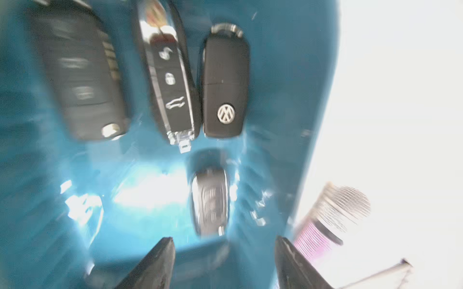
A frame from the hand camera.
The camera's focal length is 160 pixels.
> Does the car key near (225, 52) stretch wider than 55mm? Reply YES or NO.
NO
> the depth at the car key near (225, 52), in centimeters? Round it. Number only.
10
